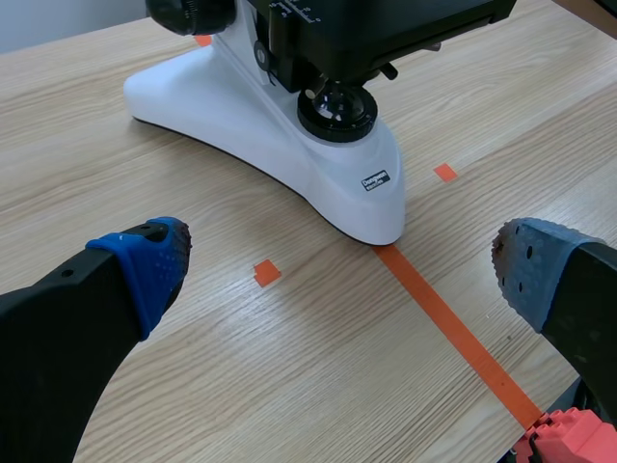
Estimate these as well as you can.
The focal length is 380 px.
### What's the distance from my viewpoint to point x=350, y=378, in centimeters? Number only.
27.6

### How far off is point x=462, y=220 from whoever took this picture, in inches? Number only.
14.2

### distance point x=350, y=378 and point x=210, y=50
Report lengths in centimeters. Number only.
31.4

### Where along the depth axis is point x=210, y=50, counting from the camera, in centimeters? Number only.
35.3

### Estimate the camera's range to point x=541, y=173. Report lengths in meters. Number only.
0.402

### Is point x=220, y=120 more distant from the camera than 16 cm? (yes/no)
yes

